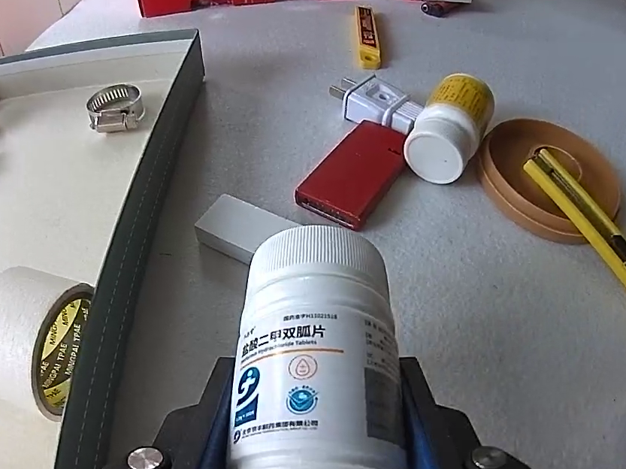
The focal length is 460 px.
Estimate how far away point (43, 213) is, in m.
0.20
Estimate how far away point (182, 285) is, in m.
0.19
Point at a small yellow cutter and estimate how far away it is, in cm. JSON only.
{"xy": [542, 167], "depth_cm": 19.6}
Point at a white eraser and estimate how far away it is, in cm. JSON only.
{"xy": [233, 225], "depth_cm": 19.3}
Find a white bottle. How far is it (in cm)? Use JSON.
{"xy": [316, 456], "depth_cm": 7.9}
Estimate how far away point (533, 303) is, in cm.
18.2
